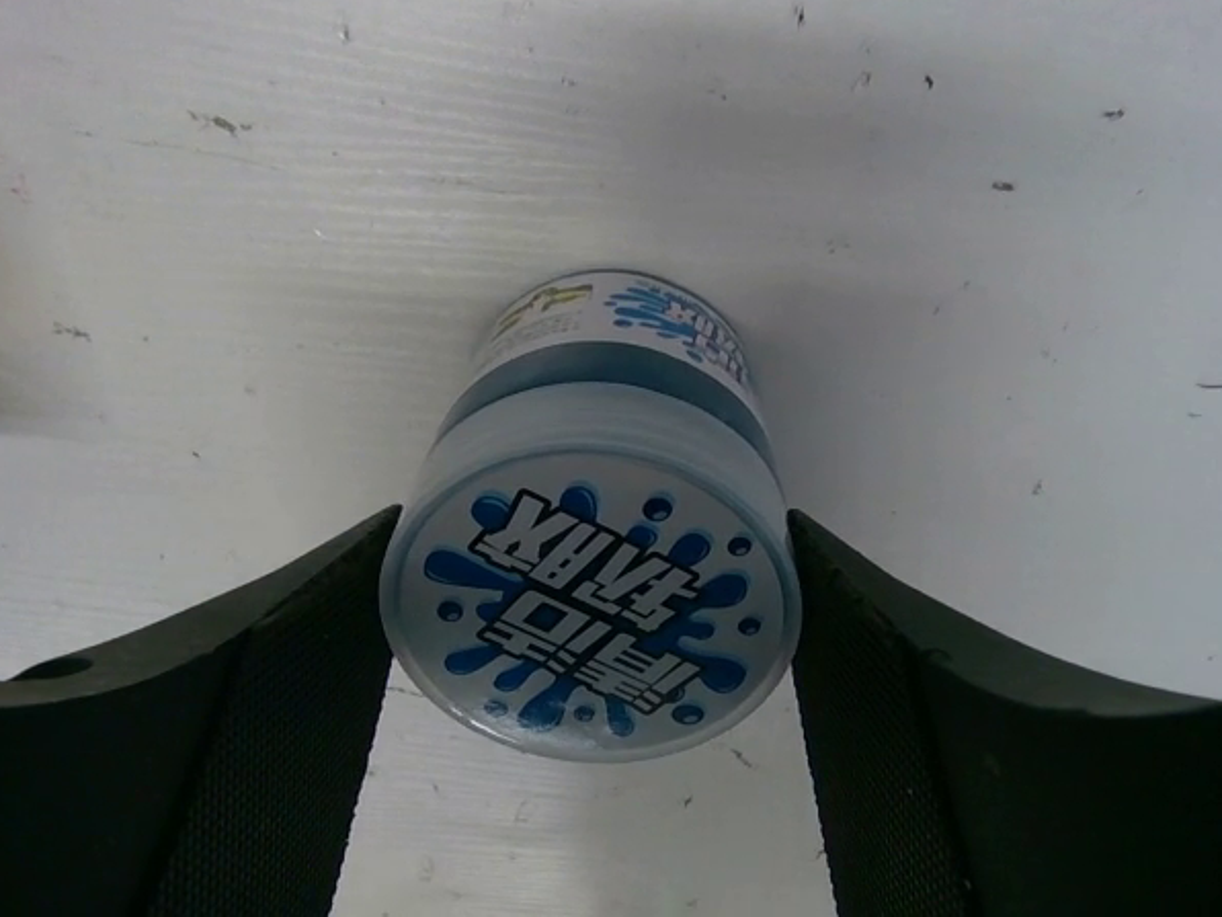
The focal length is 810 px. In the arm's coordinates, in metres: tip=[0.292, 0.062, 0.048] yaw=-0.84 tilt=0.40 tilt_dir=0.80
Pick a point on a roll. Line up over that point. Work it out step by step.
Roll: at (587, 589)
Spot straight below the gripper: (594, 526)
Error right in the picture ≈ 0.002 m
Error up in the picture ≈ 0.009 m, after correcting for the viewing angle (in raw pixels, the point is below the landing spot)
Picture right, in the arm's axes = (cos(yaw), sin(yaw)) = (cos(-0.84), sin(-0.84)) = (0.667, -0.745)
Picture up, in the arm's axes = (-sin(yaw), cos(yaw)) = (0.745, 0.667)
Move = error right × picture right + error up × picture up = 0.002 × (0.667, -0.745) + 0.009 × (0.745, 0.667) = (0.008, 0.005) m
New position = tip + move = (0.292, 0.062) + (0.008, 0.005) = (0.300, 0.067) m
Length of the move = √(0.008² + 0.005²) = 0.009 m
Already lined up (within 0.02 m)? 0.009 < 0.02, so yes
